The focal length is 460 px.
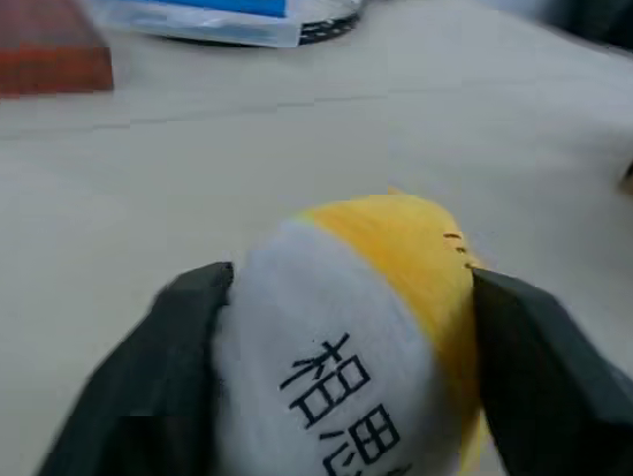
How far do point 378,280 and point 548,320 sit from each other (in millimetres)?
27

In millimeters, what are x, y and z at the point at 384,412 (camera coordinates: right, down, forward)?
(11, 28, 72)

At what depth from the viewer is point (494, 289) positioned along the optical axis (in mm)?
81

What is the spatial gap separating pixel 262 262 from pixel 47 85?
0.901ft

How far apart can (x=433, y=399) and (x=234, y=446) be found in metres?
0.033

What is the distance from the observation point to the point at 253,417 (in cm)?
7.0

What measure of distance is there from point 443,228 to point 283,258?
0.036 m

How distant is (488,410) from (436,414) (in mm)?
13

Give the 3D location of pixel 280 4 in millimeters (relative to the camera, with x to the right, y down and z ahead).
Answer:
(-30, -193, 378)

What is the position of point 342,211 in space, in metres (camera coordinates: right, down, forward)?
(0.005, -0.006, 0.096)

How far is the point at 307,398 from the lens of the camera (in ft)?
0.232

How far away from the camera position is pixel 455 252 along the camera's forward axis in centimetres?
9.3

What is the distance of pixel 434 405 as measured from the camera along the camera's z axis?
76 millimetres

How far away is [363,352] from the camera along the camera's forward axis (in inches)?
2.88

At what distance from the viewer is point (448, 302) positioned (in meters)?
0.084

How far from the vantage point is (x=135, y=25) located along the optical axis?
374 mm

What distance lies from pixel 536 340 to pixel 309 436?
0.038 meters

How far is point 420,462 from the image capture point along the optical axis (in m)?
0.074
